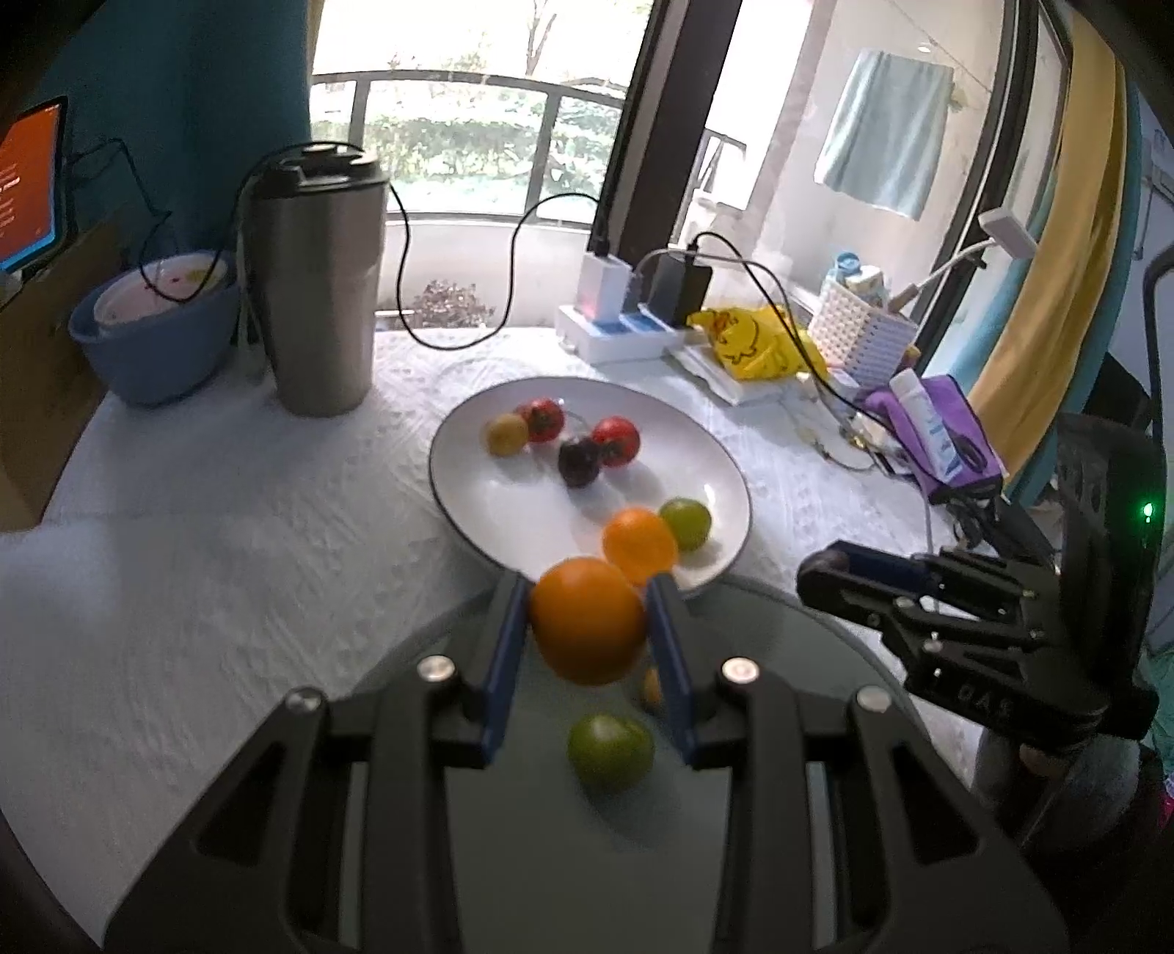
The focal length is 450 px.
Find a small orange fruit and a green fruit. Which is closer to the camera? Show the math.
Small orange fruit: at (585, 610), depth ~ 11.0 cm
Green fruit: at (609, 750), depth ~ 13.7 cm
Depths: 11.0 < 13.7
Closer: small orange fruit
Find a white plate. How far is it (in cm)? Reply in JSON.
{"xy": [515, 511], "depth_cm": 23.6}
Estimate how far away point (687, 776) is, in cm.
15.3
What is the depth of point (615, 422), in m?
0.268
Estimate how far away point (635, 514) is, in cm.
20.7
